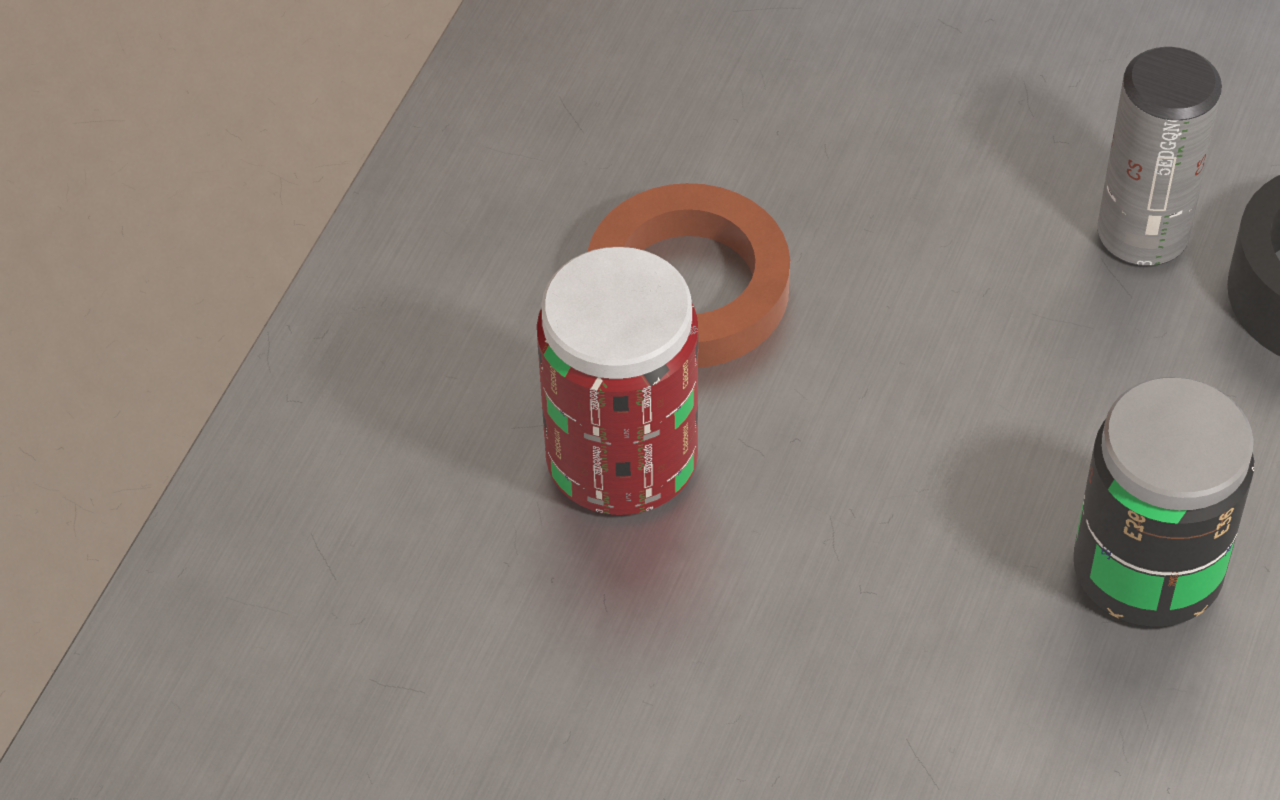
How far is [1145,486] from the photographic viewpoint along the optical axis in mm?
1429

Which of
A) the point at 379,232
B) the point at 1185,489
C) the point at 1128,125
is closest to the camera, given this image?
the point at 1185,489

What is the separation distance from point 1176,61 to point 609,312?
1.154ft

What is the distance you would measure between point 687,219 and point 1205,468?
1.224 feet

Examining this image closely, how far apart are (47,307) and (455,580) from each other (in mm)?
1017

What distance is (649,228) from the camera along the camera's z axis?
1.667 m

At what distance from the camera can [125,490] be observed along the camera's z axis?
7.717 feet

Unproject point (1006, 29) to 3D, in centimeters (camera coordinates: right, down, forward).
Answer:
(22.4, -22.7, 177.6)

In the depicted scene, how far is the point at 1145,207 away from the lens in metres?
1.620

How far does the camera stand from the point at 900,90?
1748 mm

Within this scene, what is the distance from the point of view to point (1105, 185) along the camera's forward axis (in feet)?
5.393

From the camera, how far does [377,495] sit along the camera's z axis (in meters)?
1.580

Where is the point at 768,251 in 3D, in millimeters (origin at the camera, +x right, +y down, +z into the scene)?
(73, -84, 1645)

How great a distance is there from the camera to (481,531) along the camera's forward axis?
1.565 meters

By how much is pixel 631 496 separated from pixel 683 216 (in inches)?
7.86

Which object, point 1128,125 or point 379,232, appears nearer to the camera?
point 1128,125

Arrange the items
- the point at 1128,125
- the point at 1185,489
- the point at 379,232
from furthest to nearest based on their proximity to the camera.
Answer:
the point at 379,232 > the point at 1128,125 > the point at 1185,489

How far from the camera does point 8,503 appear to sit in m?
2.346

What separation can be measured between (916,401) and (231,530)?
38.3 centimetres

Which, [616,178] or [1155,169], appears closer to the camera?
[1155,169]

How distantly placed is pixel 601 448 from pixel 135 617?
26.4 cm

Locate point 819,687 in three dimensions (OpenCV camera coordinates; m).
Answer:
(0.093, 0.149, 1.505)
